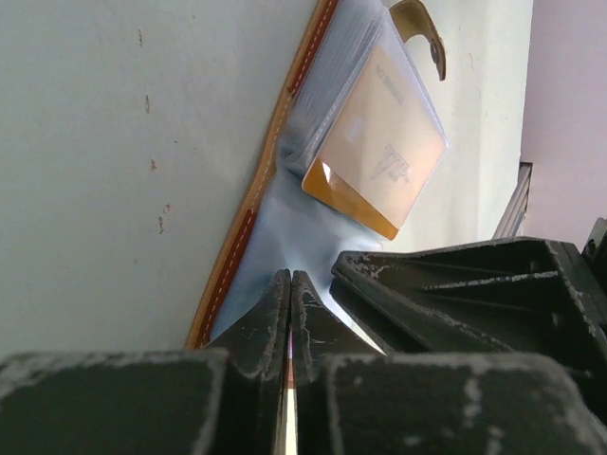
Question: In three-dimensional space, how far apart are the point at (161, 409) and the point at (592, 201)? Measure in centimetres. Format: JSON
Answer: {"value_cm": 69.8}

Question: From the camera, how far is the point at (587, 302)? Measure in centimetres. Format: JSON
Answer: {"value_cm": 12.1}

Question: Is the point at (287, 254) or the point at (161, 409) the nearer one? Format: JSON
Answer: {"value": "point at (161, 409)"}

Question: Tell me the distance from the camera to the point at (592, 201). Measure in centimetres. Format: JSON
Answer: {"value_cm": 58.4}

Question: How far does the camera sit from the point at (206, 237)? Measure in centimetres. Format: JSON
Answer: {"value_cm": 12.3}

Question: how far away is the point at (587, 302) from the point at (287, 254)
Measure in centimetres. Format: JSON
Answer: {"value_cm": 9.6}

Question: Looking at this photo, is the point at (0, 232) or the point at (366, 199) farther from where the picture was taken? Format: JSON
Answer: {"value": "point at (366, 199)"}

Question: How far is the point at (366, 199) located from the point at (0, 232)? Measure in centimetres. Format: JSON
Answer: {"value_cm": 12.0}

